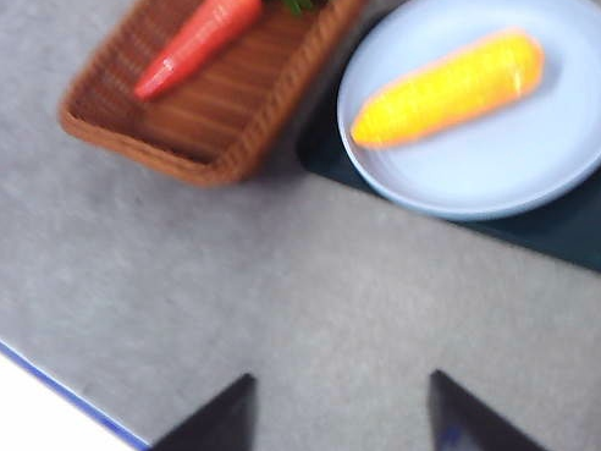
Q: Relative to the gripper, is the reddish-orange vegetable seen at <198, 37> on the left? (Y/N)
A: Y
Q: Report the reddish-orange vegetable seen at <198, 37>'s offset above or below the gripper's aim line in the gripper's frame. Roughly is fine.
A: 3 in up
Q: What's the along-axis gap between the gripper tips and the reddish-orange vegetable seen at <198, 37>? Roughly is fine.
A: 15 in
